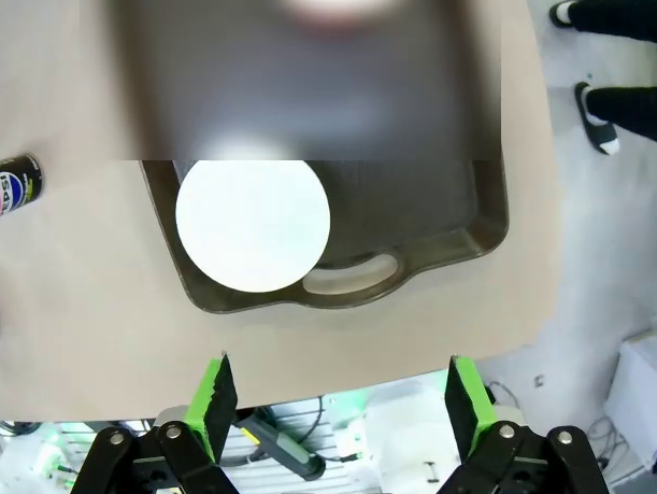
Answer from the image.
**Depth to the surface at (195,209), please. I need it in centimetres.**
About 27.4 cm.

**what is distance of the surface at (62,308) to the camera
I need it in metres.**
About 0.364 m.

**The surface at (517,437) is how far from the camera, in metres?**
About 0.084 m.

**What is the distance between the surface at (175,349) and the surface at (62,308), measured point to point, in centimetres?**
About 14.4 cm.

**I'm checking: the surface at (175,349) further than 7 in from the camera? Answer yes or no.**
Yes.

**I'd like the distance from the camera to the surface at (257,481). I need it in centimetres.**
About 66.3 cm.

